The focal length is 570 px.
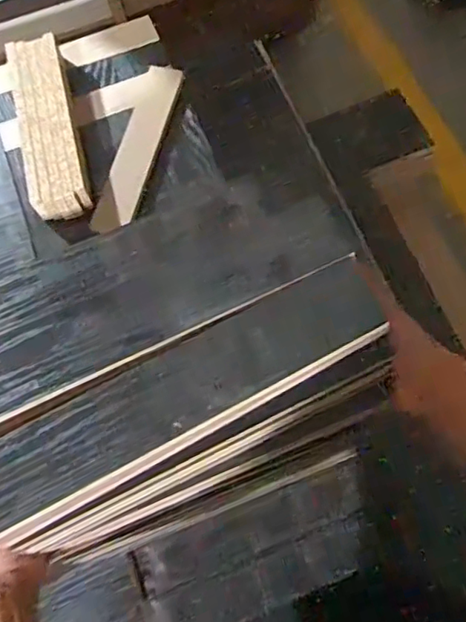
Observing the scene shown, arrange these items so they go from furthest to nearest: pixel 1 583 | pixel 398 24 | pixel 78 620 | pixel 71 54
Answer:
pixel 398 24 > pixel 71 54 > pixel 78 620 > pixel 1 583

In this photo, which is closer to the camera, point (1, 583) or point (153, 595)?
point (1, 583)

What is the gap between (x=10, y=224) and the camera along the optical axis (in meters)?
0.849

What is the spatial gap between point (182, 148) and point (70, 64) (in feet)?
0.821

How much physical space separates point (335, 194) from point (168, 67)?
1.172 ft

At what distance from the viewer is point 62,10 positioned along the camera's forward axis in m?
1.344

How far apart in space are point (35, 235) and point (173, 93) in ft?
1.003

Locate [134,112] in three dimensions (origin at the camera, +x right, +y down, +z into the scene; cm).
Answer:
(-15.5, -31.4, 88.1)

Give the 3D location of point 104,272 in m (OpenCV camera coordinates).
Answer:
(-0.109, -0.034, 0.485)

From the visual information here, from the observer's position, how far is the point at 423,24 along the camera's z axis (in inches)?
75.59

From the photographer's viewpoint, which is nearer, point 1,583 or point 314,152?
point 1,583

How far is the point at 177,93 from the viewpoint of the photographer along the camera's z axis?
88.0cm

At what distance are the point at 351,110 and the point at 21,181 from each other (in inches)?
26.32

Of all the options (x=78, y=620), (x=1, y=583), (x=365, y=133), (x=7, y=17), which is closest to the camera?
(x=1, y=583)

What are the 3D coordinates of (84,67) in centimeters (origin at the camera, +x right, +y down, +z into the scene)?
(-24.5, -40.4, 92.0)

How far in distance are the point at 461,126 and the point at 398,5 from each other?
19.14 inches

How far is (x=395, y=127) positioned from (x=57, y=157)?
0.721 meters

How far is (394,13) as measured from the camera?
6.349 feet

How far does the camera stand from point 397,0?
1.901 metres

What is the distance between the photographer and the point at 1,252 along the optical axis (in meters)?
0.842

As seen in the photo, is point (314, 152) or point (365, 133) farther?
point (365, 133)

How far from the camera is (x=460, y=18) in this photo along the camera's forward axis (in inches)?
73.49

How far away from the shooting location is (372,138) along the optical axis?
1.165 metres
